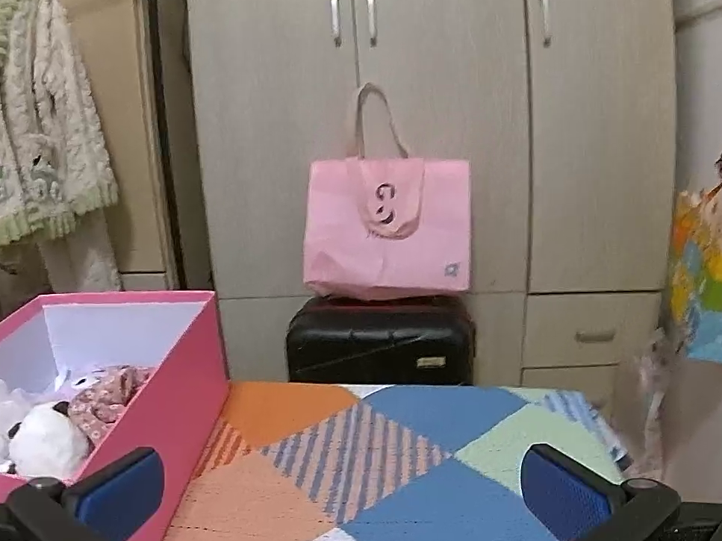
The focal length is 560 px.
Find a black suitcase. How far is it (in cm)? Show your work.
Pixel: (338, 339)
Edges: (286, 340), (474, 340)
Apparent size = 474 − 286 = 188 px
Physical size ≈ 35.4 cm
Depth = focal length × physical size / apparent size = 560 × 35.4 / 188 = 105.4 cm
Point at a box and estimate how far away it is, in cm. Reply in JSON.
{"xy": [97, 330], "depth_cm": 53.8}
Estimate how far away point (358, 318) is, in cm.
106.7
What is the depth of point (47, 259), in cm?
124.9
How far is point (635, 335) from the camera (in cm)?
121.4
